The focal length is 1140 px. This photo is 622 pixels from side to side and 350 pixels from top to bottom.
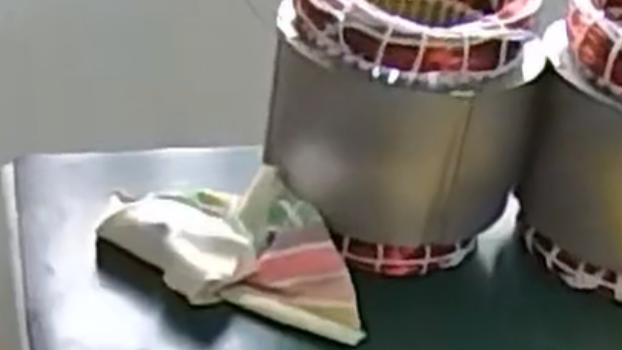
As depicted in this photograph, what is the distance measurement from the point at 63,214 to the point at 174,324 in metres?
0.102

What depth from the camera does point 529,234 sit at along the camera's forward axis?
0.713 meters

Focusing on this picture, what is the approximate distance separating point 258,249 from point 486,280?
0.150 meters

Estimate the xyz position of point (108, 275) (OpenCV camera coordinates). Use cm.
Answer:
(-11.6, 5.8, 65.7)

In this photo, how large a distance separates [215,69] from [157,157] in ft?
2.667

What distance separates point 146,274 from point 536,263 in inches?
9.38

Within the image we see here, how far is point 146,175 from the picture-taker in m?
0.756

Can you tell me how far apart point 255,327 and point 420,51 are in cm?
17.5

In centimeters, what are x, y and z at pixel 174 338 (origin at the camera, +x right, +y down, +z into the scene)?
(-7.5, 9.0, 62.7)

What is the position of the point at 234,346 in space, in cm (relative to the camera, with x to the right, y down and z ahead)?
(-4.2, 9.3, 62.1)

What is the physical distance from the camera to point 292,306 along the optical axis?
63.5 cm

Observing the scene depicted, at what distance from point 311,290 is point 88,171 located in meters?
0.194

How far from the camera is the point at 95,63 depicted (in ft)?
5.258

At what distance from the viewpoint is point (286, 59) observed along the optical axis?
2.115 ft

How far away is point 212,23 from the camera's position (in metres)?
1.516

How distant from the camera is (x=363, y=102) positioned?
0.632m

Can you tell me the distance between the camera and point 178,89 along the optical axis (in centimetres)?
159.4

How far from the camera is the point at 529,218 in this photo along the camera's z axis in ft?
2.351
